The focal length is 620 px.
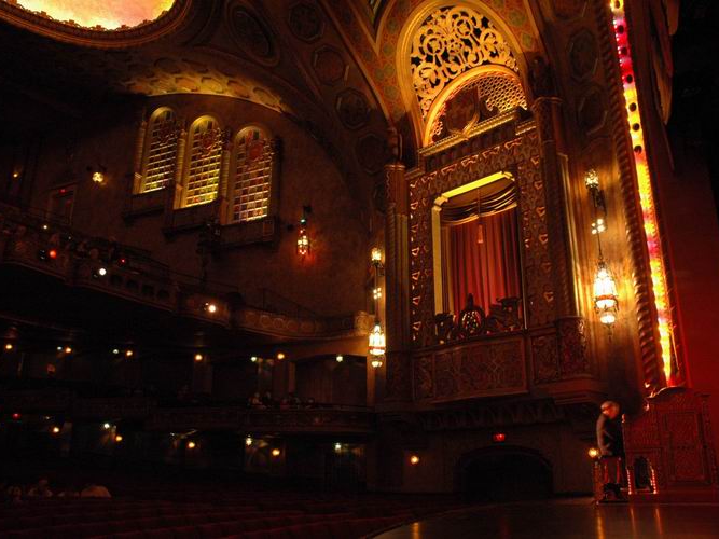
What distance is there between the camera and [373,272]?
16.6 meters

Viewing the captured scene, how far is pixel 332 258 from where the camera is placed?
18448 mm

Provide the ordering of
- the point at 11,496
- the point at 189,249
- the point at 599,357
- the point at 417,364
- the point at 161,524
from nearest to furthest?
the point at 161,524 → the point at 11,496 → the point at 599,357 → the point at 417,364 → the point at 189,249

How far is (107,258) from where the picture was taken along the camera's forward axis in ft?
54.1

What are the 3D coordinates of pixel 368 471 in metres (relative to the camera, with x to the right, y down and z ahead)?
(0.21, 4.98, 15.30)

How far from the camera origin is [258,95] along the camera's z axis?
791 inches

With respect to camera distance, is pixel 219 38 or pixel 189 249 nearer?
pixel 219 38

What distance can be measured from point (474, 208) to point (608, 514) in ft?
33.2

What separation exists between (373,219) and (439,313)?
3.95 meters

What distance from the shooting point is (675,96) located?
6.26 meters

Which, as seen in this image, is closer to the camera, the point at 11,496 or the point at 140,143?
the point at 11,496

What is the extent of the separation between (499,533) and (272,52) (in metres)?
15.4

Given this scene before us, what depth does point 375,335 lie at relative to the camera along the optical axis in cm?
1408

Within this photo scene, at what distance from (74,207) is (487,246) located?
17.0 metres

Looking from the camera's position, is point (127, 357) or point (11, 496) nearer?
point (11, 496)

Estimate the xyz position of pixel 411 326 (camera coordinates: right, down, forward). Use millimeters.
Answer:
(1204, 1315, 14396)

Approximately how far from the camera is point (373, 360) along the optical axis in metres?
14.8

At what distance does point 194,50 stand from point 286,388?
10.4 meters

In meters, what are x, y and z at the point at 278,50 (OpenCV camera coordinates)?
(-2.15, -5.85, 16.62)

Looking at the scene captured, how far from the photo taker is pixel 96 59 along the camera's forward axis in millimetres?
20679

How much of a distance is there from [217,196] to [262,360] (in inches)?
227

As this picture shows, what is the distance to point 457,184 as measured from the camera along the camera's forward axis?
1437 cm

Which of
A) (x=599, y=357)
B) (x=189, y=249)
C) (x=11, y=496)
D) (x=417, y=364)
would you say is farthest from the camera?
(x=189, y=249)
